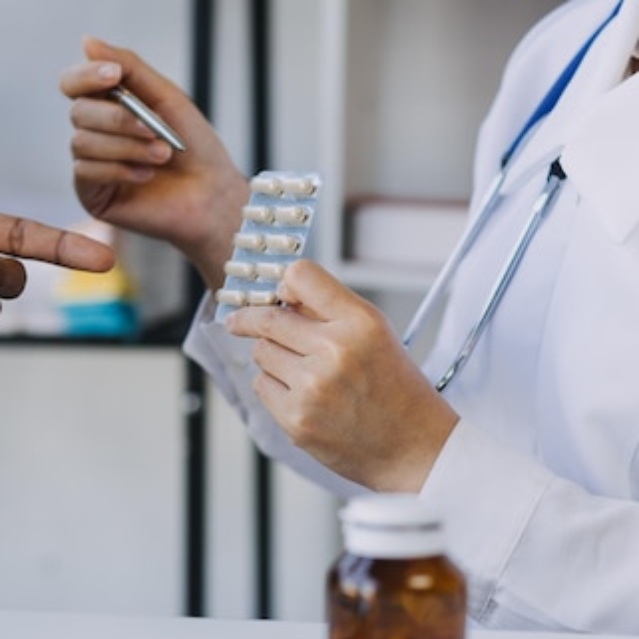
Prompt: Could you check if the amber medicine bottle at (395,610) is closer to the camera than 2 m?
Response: yes

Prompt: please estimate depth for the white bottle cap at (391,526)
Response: That's 1.000 m.

